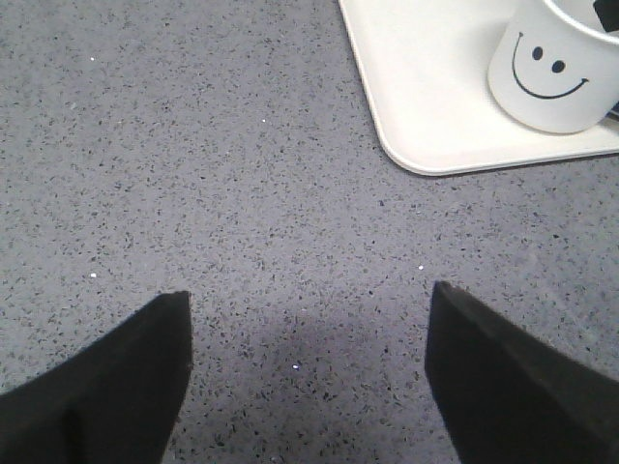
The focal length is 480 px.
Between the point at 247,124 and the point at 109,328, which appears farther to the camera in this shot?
the point at 247,124

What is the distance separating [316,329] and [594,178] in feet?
0.702

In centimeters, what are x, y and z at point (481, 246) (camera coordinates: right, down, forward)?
(10.4, 2.1, 29.2)

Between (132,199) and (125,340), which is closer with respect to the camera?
(125,340)

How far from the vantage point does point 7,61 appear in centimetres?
33.2

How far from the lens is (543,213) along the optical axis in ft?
1.004

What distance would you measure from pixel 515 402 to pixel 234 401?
0.189 meters

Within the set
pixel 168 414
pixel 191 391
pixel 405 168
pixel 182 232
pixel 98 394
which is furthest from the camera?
pixel 405 168

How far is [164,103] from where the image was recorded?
1.065 feet

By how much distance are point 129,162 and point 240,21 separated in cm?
14.4

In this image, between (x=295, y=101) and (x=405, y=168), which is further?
(x=295, y=101)

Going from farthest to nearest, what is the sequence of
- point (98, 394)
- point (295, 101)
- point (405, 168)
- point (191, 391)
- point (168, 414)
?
point (295, 101) > point (405, 168) > point (191, 391) > point (168, 414) > point (98, 394)

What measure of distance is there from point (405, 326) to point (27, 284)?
0.684 feet

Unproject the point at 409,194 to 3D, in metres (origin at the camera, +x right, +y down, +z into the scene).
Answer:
(0.063, -0.011, 0.305)

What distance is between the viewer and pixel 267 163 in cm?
30.9

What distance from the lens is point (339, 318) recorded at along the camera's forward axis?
26.5 cm

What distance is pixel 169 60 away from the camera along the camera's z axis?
13.51 inches

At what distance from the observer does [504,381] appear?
8.4 cm

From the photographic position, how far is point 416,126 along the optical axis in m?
0.330

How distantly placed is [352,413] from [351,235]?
99 millimetres

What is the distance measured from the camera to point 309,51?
0.356 m

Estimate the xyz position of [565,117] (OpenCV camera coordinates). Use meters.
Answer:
(0.167, -0.062, 0.315)

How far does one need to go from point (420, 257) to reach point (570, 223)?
4.00 inches
